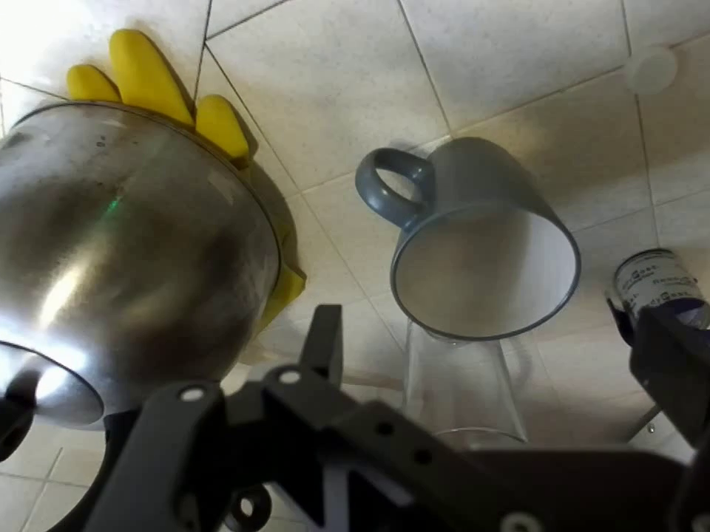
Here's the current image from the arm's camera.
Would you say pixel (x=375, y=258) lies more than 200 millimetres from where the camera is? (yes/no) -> Yes
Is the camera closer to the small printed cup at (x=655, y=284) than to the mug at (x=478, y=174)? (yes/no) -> No
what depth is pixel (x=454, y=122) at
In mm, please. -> 332 millimetres
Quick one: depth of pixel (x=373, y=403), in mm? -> 99 millimetres
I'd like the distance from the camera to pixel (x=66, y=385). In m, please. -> 0.277 metres
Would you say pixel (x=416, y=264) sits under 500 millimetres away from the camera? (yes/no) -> Yes
